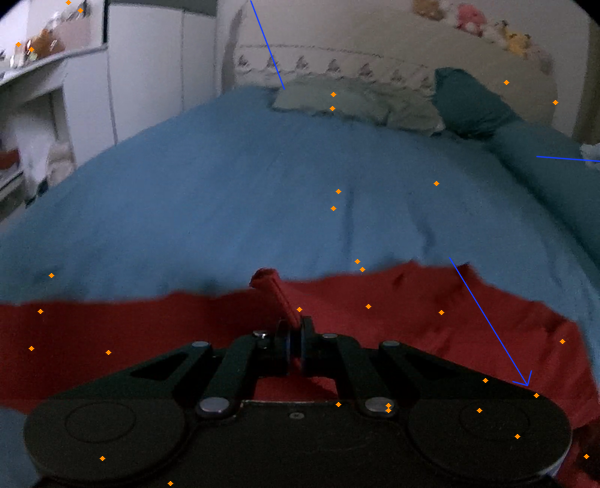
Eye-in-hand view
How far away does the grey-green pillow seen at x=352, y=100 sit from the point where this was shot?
about 91 centimeters

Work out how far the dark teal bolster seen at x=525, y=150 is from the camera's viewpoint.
about 65 centimeters

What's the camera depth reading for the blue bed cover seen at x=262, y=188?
about 47 centimeters

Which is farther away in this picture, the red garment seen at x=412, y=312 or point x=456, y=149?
point x=456, y=149

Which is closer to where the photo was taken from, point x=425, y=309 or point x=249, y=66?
point x=425, y=309

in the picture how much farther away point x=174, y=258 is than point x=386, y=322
about 7 centimeters

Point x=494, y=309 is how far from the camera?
about 27 centimeters

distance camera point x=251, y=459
about 4 centimeters

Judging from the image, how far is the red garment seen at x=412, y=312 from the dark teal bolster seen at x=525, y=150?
about 86 centimeters

